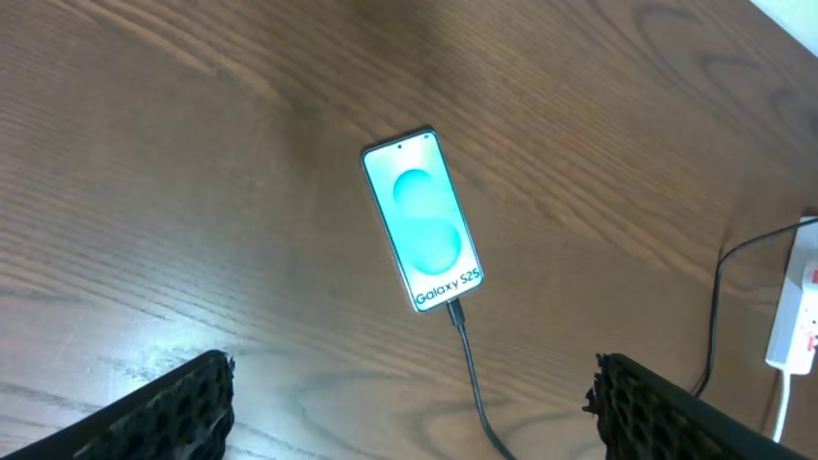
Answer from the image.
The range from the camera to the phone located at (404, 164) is 35 cm.
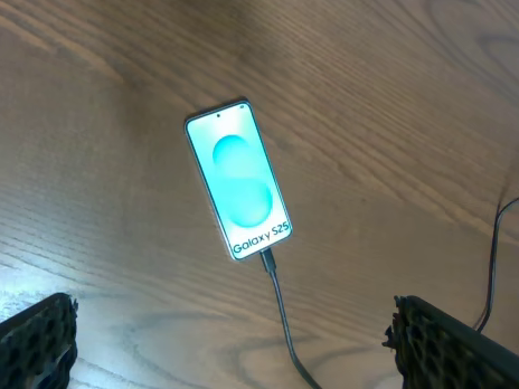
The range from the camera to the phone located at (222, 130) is 35 cm.
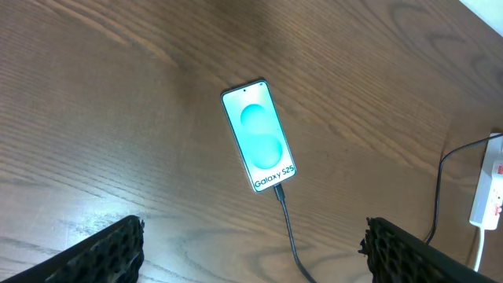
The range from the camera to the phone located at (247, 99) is 35 cm.
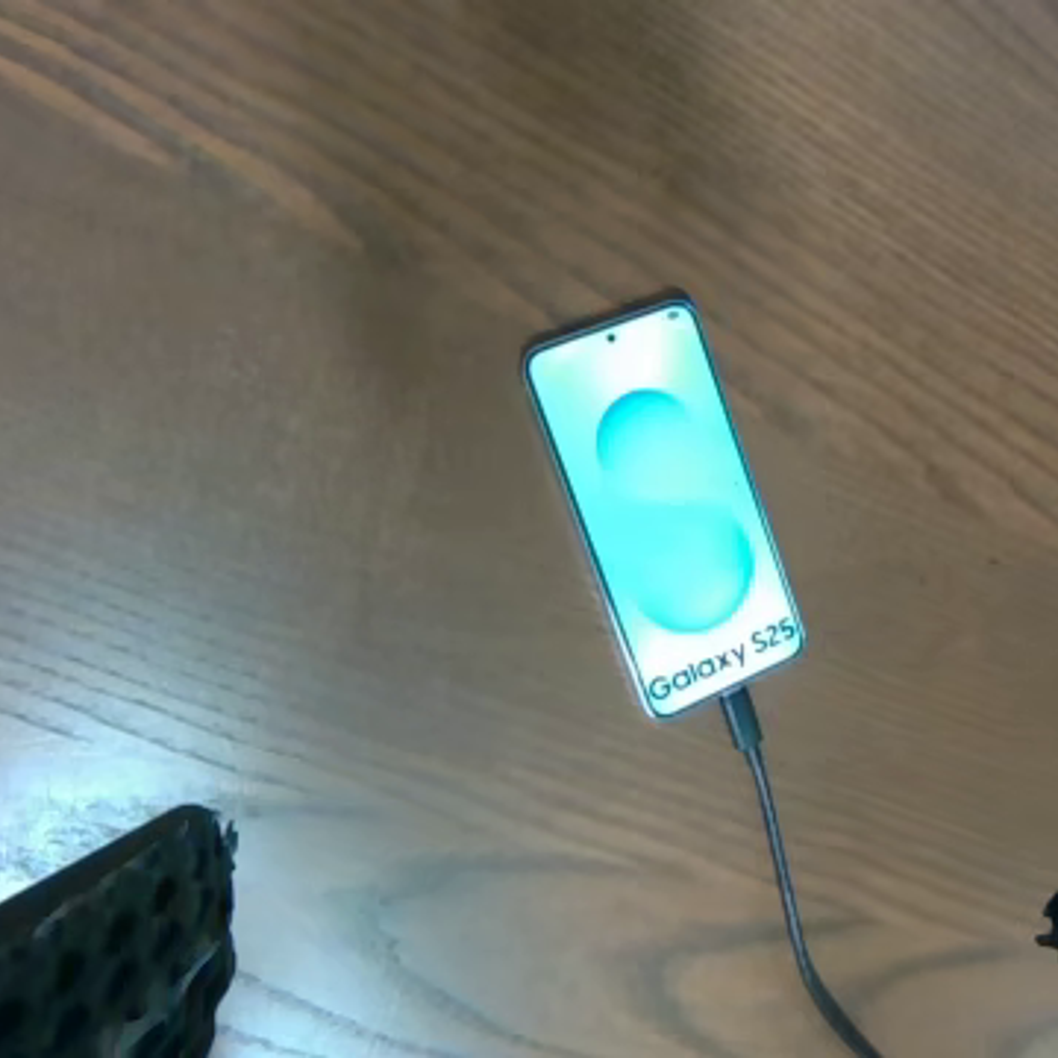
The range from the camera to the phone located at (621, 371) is 35 cm.
